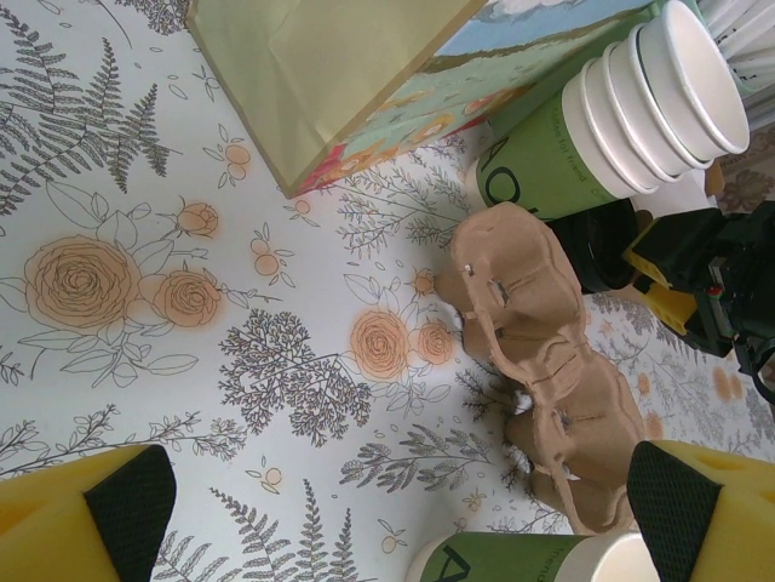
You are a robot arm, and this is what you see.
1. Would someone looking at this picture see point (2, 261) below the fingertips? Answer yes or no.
No.
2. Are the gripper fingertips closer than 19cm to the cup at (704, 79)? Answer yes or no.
No.
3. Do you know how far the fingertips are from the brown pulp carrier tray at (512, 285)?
Around 25.6cm to the brown pulp carrier tray at (512, 285).
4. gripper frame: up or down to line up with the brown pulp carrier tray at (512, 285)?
In the tool frame, pointing straight at the brown pulp carrier tray at (512, 285) requires the gripper to move down.
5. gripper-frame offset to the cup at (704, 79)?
Measured from the fingertips in gripper coordinates, the cup at (704, 79) lies 18.1cm to the right, 6.4cm up and 23.3cm forward.
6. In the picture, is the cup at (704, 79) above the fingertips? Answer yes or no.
Yes.
